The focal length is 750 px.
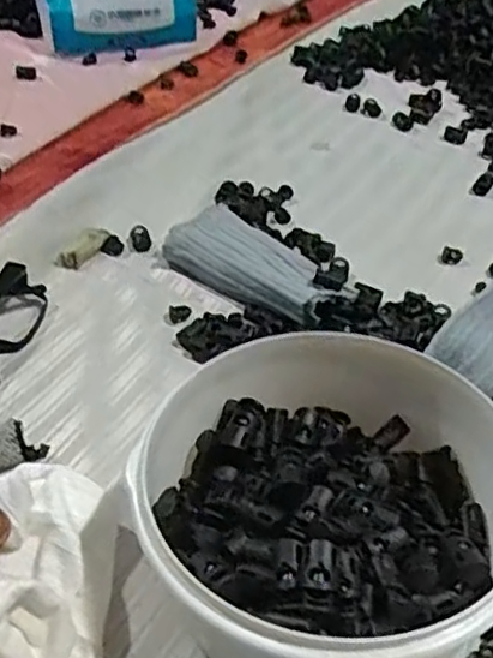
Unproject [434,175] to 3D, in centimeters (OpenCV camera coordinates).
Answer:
(15.8, -12.7, 64.1)

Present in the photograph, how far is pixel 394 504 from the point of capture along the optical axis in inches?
12.49

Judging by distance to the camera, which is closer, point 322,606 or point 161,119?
point 322,606

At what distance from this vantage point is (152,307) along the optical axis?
1.629ft

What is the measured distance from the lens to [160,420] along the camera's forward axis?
32.5 centimetres

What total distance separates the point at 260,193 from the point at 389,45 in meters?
0.32

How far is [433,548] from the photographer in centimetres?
30.6

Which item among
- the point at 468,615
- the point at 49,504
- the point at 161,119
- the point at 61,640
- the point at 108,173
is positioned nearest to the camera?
the point at 468,615

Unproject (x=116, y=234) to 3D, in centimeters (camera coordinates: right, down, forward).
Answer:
(-9.4, -6.8, 55.4)

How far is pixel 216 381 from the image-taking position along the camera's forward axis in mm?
348

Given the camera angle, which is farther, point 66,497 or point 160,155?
point 160,155

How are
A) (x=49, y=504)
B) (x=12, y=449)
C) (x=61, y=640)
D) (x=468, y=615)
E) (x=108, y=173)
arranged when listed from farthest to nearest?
(x=108, y=173) > (x=12, y=449) > (x=49, y=504) > (x=61, y=640) > (x=468, y=615)

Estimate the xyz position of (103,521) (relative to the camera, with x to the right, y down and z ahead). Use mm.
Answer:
(-67, 90, 347)

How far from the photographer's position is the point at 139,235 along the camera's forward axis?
21.68 inches

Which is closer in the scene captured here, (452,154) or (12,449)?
(12,449)

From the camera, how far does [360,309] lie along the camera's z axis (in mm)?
480

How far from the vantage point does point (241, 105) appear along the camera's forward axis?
2.446 feet

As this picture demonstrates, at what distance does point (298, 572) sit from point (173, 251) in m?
0.29

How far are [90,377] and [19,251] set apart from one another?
0.13 metres

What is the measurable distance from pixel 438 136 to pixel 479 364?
13.77 inches

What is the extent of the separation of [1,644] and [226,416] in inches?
5.48

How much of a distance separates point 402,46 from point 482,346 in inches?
20.03

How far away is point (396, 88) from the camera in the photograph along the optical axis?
76.4 centimetres
